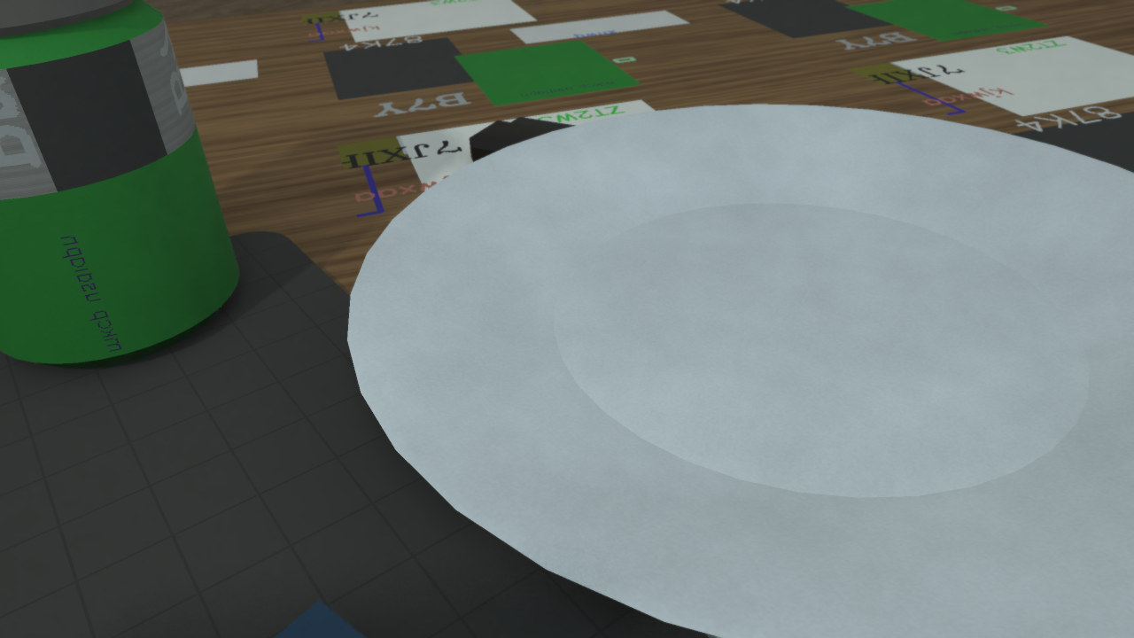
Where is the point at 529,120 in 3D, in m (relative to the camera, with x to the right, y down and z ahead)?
(-0.015, -0.081, 0.329)

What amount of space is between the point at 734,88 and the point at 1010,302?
0.650ft

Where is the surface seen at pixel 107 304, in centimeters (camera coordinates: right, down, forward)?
(-10.9, -0.3, 19.1)

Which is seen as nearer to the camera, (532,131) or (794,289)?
(794,289)

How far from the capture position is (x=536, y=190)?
25.7 centimetres

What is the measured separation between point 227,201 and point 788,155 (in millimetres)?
200

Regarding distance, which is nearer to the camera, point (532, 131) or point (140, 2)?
point (140, 2)

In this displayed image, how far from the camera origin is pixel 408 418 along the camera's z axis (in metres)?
0.158

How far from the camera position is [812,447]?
0.556ft

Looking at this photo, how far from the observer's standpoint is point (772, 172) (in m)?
0.275

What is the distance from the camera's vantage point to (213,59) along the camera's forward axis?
0.447 metres

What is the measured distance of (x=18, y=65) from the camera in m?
0.161

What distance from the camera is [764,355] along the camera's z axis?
0.197m

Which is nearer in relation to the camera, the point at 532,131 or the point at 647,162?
the point at 647,162

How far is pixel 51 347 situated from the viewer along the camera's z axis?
194 mm

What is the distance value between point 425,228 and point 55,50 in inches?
3.75

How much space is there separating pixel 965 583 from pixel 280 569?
119mm
